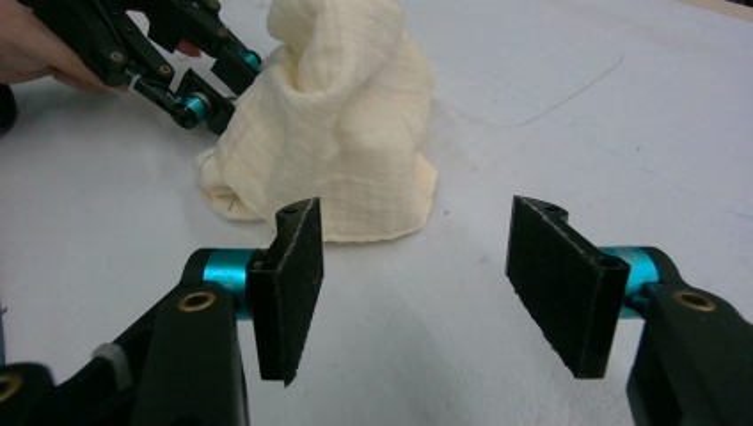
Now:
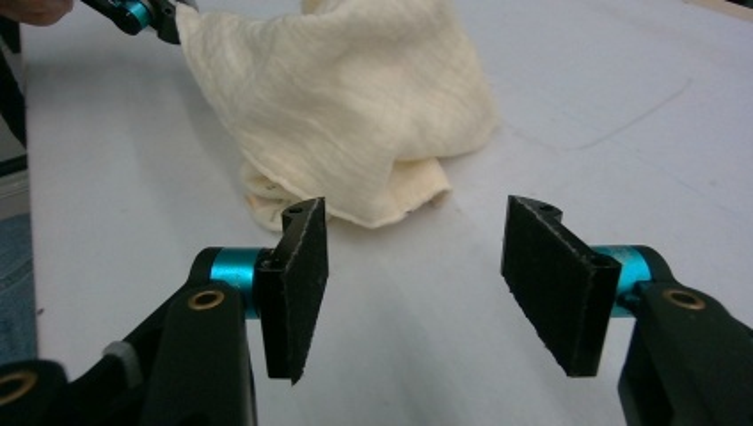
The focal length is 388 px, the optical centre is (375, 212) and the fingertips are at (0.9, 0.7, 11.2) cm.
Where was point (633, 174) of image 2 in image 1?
[568, 146]
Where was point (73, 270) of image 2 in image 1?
[38, 270]
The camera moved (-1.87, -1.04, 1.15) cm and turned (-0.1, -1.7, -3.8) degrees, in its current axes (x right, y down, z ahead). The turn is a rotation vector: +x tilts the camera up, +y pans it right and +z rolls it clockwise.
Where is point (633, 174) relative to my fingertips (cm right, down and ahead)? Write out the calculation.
Same point in image 1: (568, 146)
Lens distortion: small
Corrected for the turn = (568, 146) rotated by (0.1, 1.7, 3.8) degrees = (587, 158)
Disparity in x = 587 - 633 = -46 px
Pixels from centre = 587 - 375 = 212 px
Depth = (focal length * move right - pixels from centre * move ahead) / disparity = (388 * (-1.87) - 212 * 1.15) / (-46) = (-725.56 - 243.8) / (-46) = -969.36 / (-46) = 21.1 cm
Right of the camera = (x - centre x) * depth / focal length = (633 - 375) * 21.1 / 388 = 14.0 cm
Down from the camera = (y - centre y) * depth / focal length = (174 - 212) * 21.1 / 388 = -2.1 cm
Offset = (right, down, depth) - fingertips = (14.0, -2.1, 21.1) - (0.9, 0.7, 11.2) = (13.1, -2.8, 9.9) cm
Between the fingers? no
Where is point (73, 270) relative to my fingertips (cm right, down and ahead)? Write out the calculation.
Same point in image 1: (38, 270)
Lens distortion: small
Corrected for the turn = (38, 270) rotated by (0.1, 1.7, 3.8) degrees = (55, 246)
Disparity in y = 246 - 270 = -24 px
Pixels from centre = 246 - 212 = 34 px
Depth = (focal length * move down - pixels from centre * move ahead) / disparity = (388 * (-1.04) - 34 * 1.15) / (-24) = (-403.52 - 39.1) / (-24) = -442.62 / (-24) = 18.4 cm
Right of the camera: about -14.5 cm
Down from the camera: about 2.8 cm
Offset = (right, down, depth) - fingertips = (-14.5, 2.8, 18.4) - (0.9, 0.7, 11.2) = (-15.4, 2.1, 7.2) cm
Between the fingers? no
